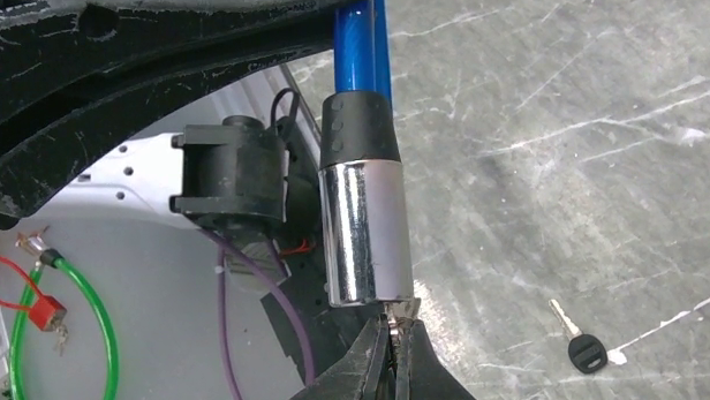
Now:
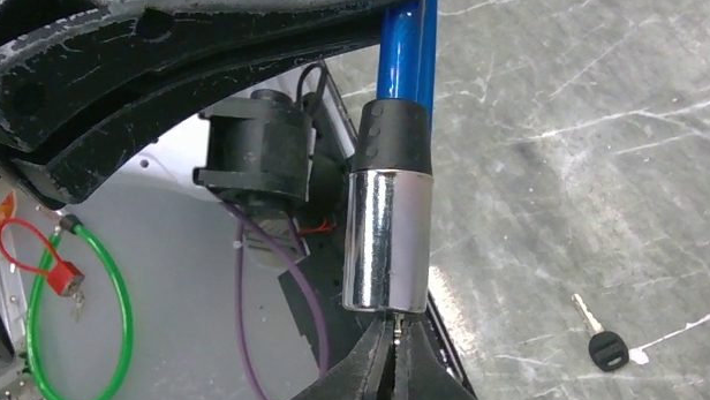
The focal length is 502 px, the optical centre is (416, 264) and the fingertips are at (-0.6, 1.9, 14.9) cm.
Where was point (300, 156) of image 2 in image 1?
[274, 177]
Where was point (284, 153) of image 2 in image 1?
[258, 176]
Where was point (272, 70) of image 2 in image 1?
[226, 77]
